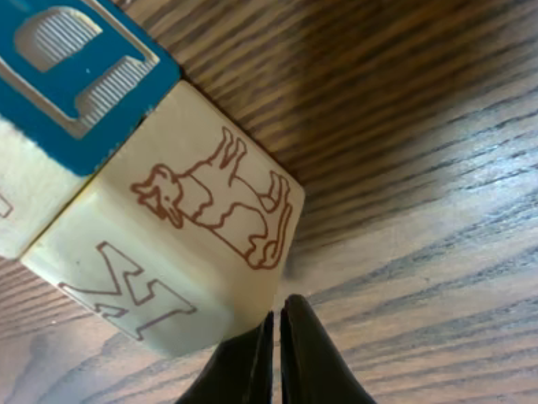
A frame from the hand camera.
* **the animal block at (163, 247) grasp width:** 31 mm
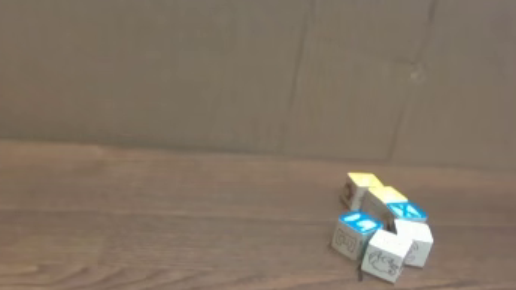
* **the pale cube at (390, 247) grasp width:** 28 mm
